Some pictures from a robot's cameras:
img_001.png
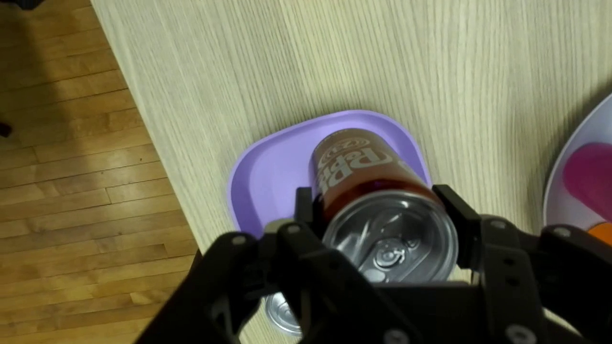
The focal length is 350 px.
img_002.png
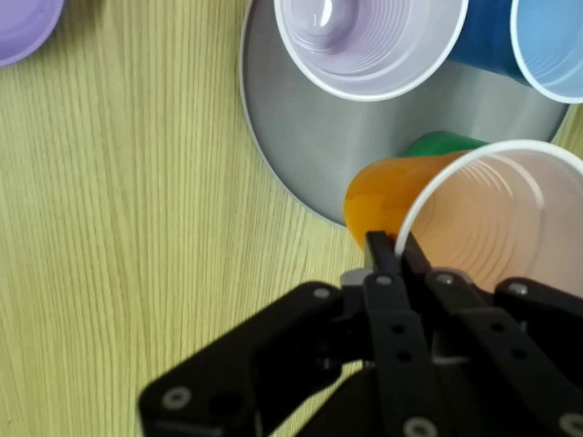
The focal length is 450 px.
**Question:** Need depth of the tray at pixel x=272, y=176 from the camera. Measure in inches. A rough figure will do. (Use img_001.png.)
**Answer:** 14 inches

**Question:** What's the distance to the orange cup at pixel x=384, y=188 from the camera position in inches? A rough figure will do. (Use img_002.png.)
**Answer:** 8 inches

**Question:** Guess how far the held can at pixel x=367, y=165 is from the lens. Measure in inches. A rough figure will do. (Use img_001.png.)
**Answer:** 6 inches

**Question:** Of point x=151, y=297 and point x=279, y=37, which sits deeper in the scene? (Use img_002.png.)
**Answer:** point x=151, y=297

